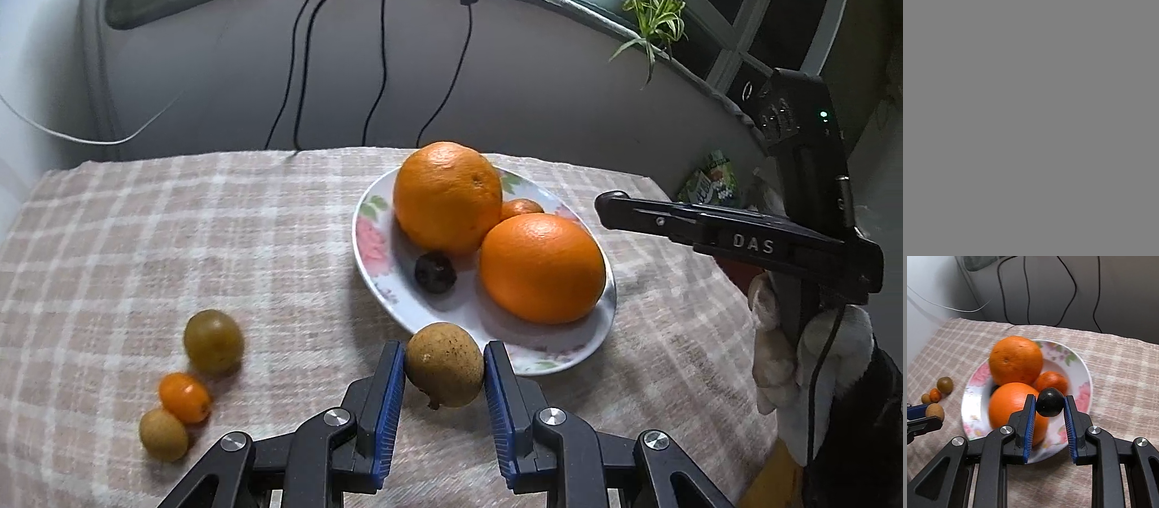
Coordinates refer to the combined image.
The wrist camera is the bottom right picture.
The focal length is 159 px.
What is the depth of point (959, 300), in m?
0.513
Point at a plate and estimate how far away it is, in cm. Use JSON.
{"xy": [1080, 375], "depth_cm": 19.2}
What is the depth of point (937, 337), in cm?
42.0
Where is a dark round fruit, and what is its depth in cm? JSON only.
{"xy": [1049, 402], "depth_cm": 11.4}
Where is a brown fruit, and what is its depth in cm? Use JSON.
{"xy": [935, 412], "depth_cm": 14.8}
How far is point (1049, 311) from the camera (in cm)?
45.7
